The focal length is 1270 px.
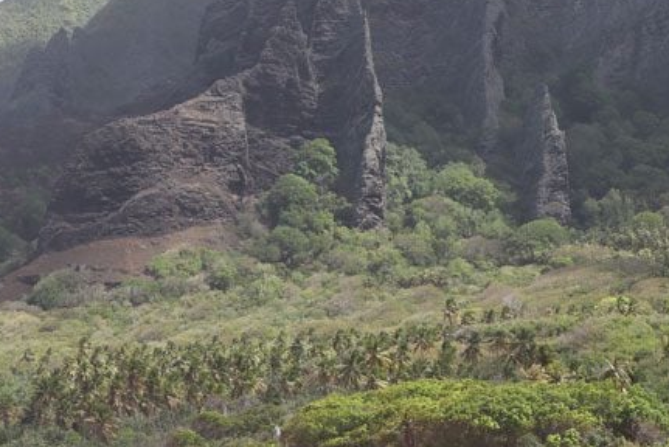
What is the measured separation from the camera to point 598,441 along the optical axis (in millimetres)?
66702

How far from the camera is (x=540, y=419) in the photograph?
227ft

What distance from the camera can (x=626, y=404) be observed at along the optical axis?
6938cm

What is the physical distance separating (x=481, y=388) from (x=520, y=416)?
6.67m

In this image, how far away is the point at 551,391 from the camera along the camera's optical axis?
7174cm

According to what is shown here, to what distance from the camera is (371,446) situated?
75.0 meters

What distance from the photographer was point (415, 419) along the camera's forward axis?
72.6 meters

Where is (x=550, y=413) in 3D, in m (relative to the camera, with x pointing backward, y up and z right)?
(-69.06, -10.35, 11.72)

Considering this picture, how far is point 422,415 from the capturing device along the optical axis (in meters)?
72.4

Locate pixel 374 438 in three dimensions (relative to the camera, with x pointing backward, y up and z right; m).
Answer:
(-74.55, -12.68, 2.38)

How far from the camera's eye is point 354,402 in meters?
79.0

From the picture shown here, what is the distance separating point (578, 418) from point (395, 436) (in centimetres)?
1119

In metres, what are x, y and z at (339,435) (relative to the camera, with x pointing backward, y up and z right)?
(-76.74, -12.88, 0.28)

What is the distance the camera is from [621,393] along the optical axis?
71.5 metres
